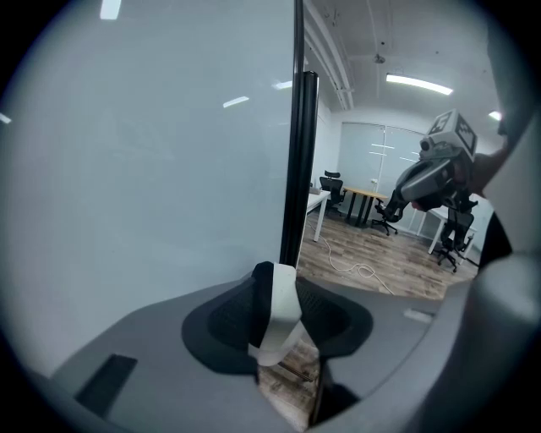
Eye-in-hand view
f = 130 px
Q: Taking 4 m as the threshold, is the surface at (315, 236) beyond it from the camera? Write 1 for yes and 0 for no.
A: 0
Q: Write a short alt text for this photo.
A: A fisheye view from a gripper beside a large pale glossy panel, with an office in the background.
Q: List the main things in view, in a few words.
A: whiteboard-like panel, gripper, office chairs, tables, ceiling lights, white cable
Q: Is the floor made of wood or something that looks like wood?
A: Yes, the floor has a wood-plank look.
